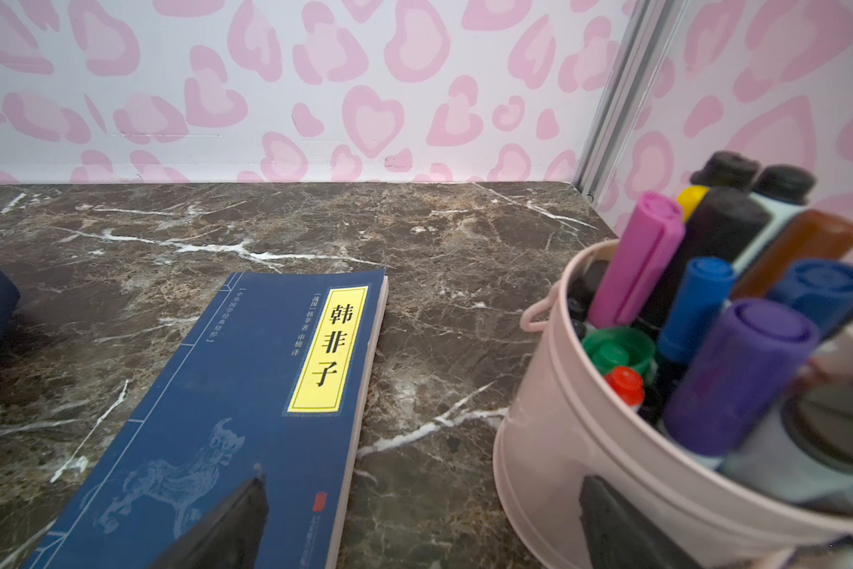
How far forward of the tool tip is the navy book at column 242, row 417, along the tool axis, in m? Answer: about 0.071 metres
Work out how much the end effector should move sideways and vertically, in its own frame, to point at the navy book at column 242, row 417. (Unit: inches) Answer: 3.9 inches to the left; 2.1 inches down
